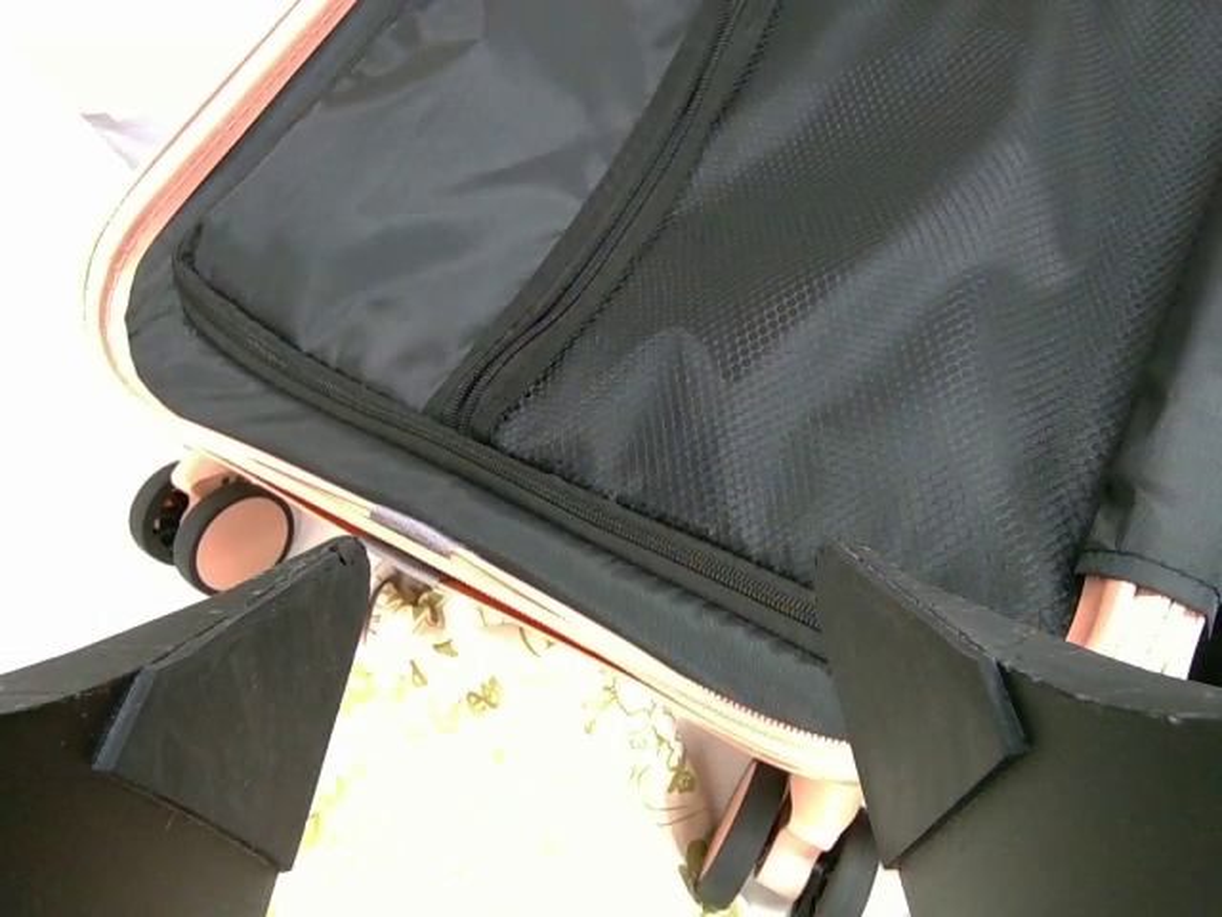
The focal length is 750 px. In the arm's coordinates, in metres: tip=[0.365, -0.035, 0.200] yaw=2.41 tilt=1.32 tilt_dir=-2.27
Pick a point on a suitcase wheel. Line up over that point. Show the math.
Suitcase wheel: pixel (226, 530)
Going straight down, the gripper lands at: (642, 636)
Gap right in the image ~ -0.204 m
Gap up in the image ~ 0.073 m
Image right, in the arm's axes = (cos(yaw), sin(yaw)) = (cos(2.41), sin(2.41)) = (-0.744, 0.668)
Image up, in the arm's axes = (-sin(yaw), cos(yaw)) = (-0.668, -0.744)
Move = gap right * image right + gap up * image up = -0.204 * (-0.744, 0.668) + 0.073 * (-0.668, -0.744) = (0.103, -0.191) m
Target = tip + move = (0.365, -0.035) + (0.103, -0.191) = (0.468, -0.226) m
Distance to move = sqrt(0.103**2 + (-0.191)**2) = 0.217 m
Lined up already (within 0.02 m)? 0.217 >= 0.02, so no
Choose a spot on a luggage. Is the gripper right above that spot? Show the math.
Luggage: pixel (621, 306)
Going straight down, the gripper lands at: (642, 636)
Gap right in the image ~ -0.009 m
Gap up in the image ~ 0.141 m
Image right, in the arm's axes = (cos(yaw), sin(yaw)) = (cos(2.41), sin(2.41)) = (-0.744, 0.668)
Image up, in the arm's axes = (-sin(yaw), cos(yaw)) = (-0.668, -0.744)
Move = gap right * image right + gap up * image up = -0.009 * (-0.744, 0.668) + 0.141 * (-0.668, -0.744) = (-0.087, -0.111) m
Target = tip + move = (0.365, -0.035) + (-0.087, -0.111) = (0.278, -0.146) m
Distance to move = sqrt((-0.087)**2 + (-0.111)**2) = 0.141 m
Lined up (within 0.02 m)? 0.141 >= 0.02, so no
